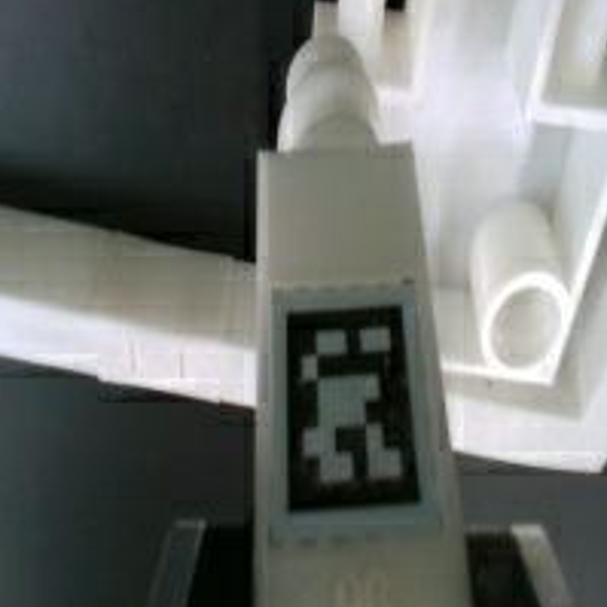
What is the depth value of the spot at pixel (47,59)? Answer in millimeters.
186 mm
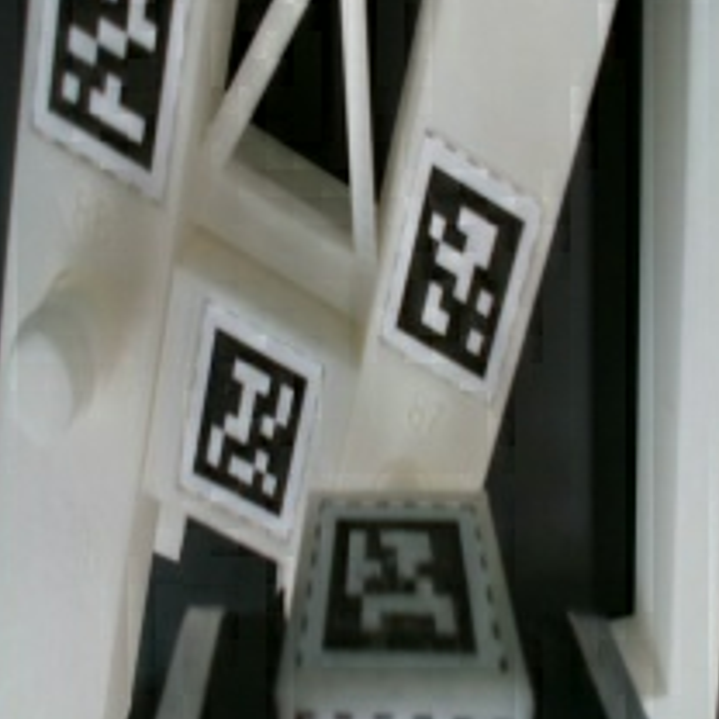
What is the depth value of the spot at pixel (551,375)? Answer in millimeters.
221 mm
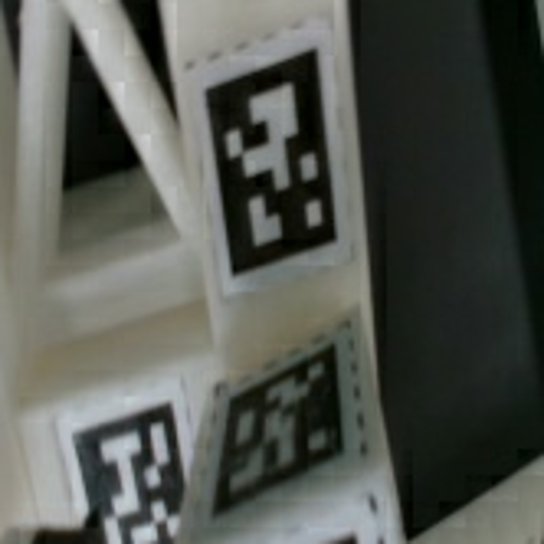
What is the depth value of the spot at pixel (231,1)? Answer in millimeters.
90 mm
